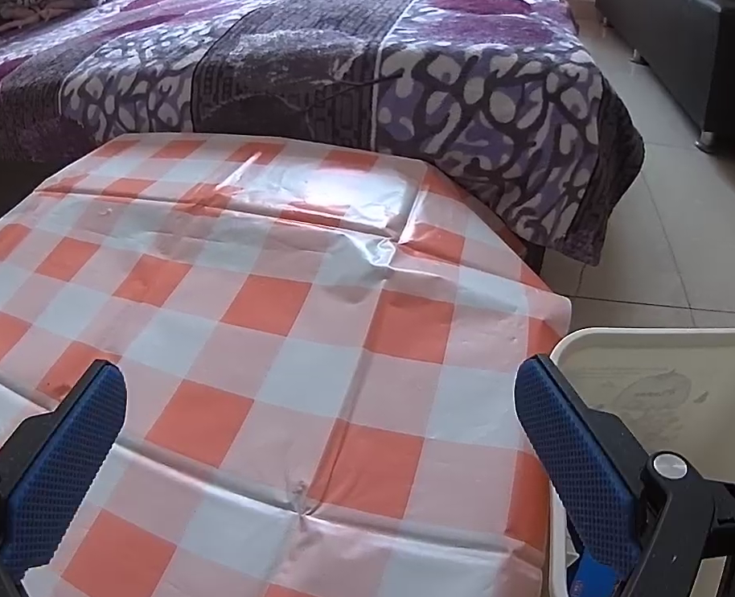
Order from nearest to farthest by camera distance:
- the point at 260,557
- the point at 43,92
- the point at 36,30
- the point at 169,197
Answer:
the point at 260,557 → the point at 169,197 → the point at 43,92 → the point at 36,30

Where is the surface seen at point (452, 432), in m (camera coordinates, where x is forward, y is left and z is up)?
(0.292, -0.052, -0.082)

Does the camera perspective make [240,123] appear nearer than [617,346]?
No

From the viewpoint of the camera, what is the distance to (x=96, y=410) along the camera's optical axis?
9.1cm

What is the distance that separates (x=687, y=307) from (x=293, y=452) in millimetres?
693

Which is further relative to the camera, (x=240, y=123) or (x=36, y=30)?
(x=36, y=30)

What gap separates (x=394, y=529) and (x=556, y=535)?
89 mm

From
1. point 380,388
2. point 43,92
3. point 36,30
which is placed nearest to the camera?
point 380,388

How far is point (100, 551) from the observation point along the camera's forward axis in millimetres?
233

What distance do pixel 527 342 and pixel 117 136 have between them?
678 mm

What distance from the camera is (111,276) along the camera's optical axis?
408 millimetres

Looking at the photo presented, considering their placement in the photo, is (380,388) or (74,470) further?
(380,388)

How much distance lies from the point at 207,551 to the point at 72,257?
0.329 metres

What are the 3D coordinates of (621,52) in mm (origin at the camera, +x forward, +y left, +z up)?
(1611, -1042, 927)

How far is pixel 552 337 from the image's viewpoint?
350 mm

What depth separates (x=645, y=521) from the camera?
0.215 ft

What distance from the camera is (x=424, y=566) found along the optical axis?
0.768ft

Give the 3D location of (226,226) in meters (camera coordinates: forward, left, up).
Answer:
(0.438, 0.129, 0.065)

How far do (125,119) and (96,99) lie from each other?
0.071 metres

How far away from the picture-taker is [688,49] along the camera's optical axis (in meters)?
0.992

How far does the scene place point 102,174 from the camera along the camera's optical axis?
52.7 cm

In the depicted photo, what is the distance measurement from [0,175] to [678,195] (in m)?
1.494

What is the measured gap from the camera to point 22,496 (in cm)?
6.1
